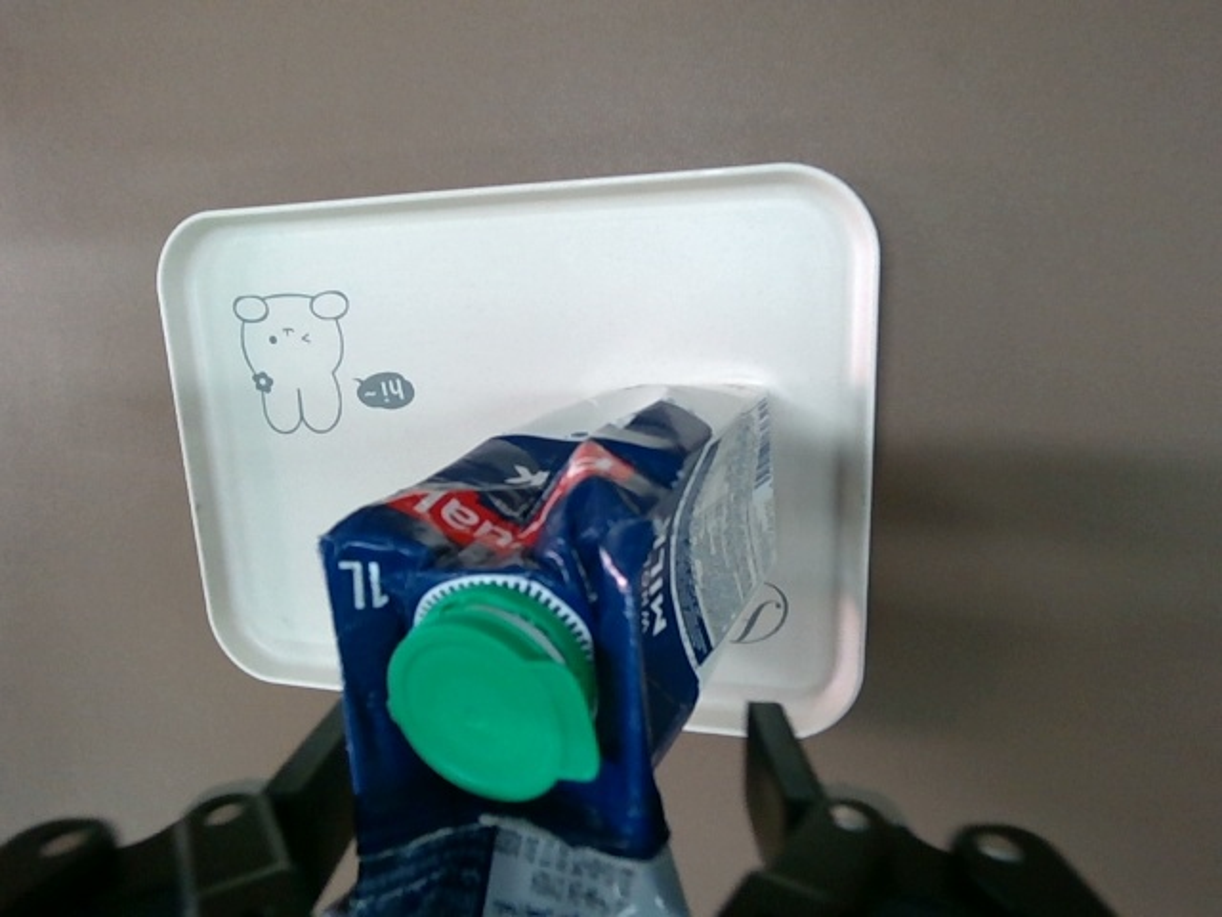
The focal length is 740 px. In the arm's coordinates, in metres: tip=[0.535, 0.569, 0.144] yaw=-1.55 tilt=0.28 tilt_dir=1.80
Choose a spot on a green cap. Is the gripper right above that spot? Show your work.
Green cap: pixel (489, 679)
Going straight down, the gripper lands at: (567, 730)
Offset right in the image ≈ 0.009 m (measured in the arm's xy plane; from this camera angle, the point appears left of the landing spot)
Offset up in the image ≈ 0.041 m
Image right, in the arm's axes = (cos(yaw), sin(yaw)) = (cos(-1.55), sin(-1.55)) = (0.021, -1.000)
Image up, in the arm's axes = (-sin(yaw), cos(yaw)) = (1.000, 0.021)
Move = offset right × image right + offset up × image up = 0.009 × (0.021, -1.000) + 0.041 × (1.000, 0.021) = (0.041, -0.008) m
Goal = tip + move = (0.535, 0.569) + (0.041, -0.008) = (0.576, 0.561) m
Distance to move = √(0.041² + (-0.008)²) = 0.042 m
Lined up (within 0.02 m)? 0.042 ≥ 0.02, so no
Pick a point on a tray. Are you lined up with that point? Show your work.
Tray: pixel (434, 319)
Going straight down, the gripper lands at: (567, 730)
Offset right in the image ≈ -0.104 m
Offset up in the image ≈ 0.093 m
Image right, in the arm's axes = (cos(yaw), sin(yaw)) = (cos(-1.55), sin(-1.55)) = (0.021, -1.000)
Image up, in the arm's axes = (-sin(yaw), cos(yaw)) = (1.000, 0.021)
Move = offset right × image right + offset up × image up = -0.104 × (0.021, -1.000) + 0.093 × (1.000, 0.021) = (0.091, 0.106) m
Goal = tip + move = (0.535, 0.569) + (0.091, 0.106) = (0.626, 0.675) m
Distance to move = √(0.091² + 0.106²) = 0.140 m
Lined up (within 0.02 m)? 0.140 ≥ 0.02, so no
